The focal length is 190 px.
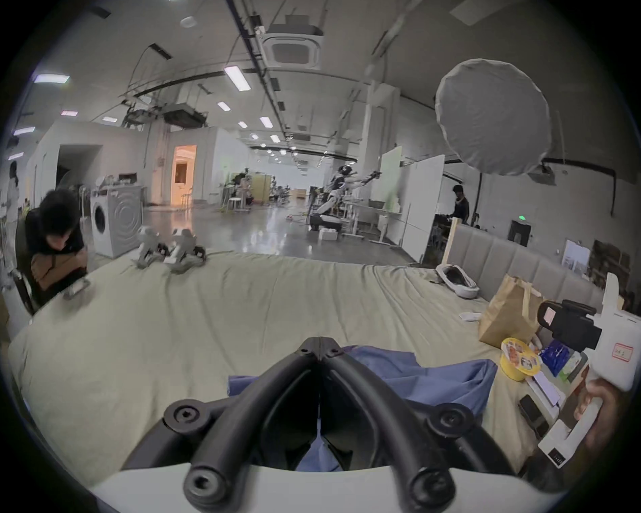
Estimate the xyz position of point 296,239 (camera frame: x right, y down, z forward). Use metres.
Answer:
(-0.434, -0.296, 3.370)

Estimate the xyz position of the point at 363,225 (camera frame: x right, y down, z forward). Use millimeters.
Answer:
(1209, -853, 5215)

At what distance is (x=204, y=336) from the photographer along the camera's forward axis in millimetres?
392

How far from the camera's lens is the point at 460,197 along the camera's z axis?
3262 mm

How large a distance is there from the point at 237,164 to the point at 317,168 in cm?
314.7

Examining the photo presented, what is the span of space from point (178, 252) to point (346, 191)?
3950mm

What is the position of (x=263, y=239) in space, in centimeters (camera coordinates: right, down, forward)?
(-97.9, -29.2, 318.1)

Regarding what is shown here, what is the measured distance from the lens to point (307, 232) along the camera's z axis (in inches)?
158.17

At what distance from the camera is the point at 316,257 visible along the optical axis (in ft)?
8.660

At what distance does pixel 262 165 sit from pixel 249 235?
183.29 inches

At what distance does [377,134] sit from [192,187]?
21.164 feet

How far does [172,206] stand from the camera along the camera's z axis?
508.5 centimetres

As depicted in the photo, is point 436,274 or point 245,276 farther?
point 436,274

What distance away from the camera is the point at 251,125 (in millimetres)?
5945

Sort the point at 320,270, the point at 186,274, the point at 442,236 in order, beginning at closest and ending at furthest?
the point at 186,274
the point at 320,270
the point at 442,236

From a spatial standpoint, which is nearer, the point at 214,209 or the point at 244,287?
the point at 244,287

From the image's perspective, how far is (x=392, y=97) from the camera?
453.1cm

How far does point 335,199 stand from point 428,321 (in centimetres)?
361.4

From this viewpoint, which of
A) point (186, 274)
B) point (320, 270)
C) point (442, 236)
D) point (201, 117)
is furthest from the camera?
point (201, 117)

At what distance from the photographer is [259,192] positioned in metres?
6.444

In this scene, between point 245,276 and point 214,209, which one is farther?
point 214,209

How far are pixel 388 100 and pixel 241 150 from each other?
18.587ft

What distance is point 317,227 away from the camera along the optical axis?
13.112ft
